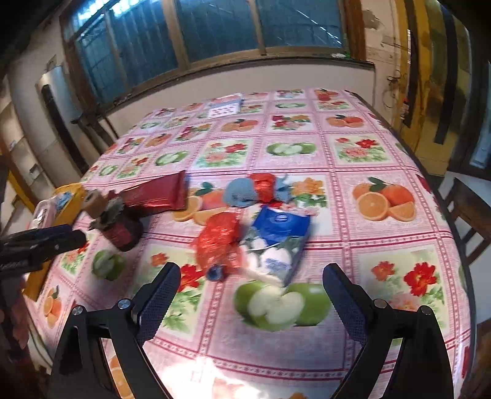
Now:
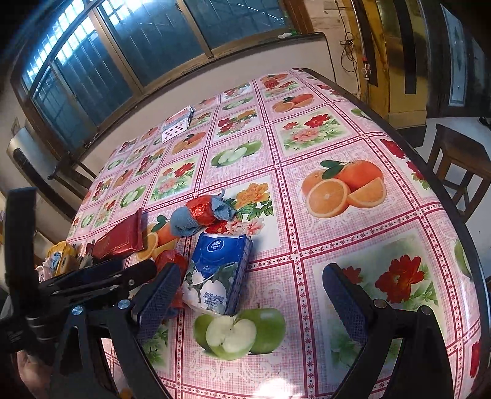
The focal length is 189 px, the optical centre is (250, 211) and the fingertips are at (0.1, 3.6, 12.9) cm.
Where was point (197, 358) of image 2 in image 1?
[232, 328]
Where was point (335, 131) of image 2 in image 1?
[381, 157]
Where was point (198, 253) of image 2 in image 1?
[261, 222]
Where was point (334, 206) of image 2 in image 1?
[377, 213]
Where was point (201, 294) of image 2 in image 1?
[262, 259]
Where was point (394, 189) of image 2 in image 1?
[422, 213]
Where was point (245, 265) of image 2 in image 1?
[303, 243]
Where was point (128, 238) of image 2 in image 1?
[168, 194]
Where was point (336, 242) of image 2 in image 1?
[378, 240]
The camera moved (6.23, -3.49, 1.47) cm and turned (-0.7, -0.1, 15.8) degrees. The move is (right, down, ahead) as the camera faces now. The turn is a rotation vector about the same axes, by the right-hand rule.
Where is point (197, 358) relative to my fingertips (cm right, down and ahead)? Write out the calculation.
In image 1: (232, 328)
Lens distortion: too large to triangulate
Estimated depth: about 13.0 cm
Right of the camera: about -4.9 cm
Down from the camera: about 13.6 cm
From the fingertips = (right, down, depth) - fingertips = (-4.9, 13.6, 13.0) - (0.1, 3.6, 12.9) = (-5.0, 10.0, 0.1) cm
Would the fingertips close on that exact spot? no
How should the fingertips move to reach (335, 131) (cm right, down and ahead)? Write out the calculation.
In image 1: (381, 157)
Lens distortion: too large to triangulate
Estimated depth: about 22.7 cm
Right of the camera: about 11.8 cm
Down from the camera: about -11.1 cm
From the fingertips = (right, down, depth) - fingertips = (11.8, -11.1, 22.7) - (0.1, 3.6, 12.9) = (11.7, -14.7, 9.8) cm
Would the fingertips close on that exact spot? no
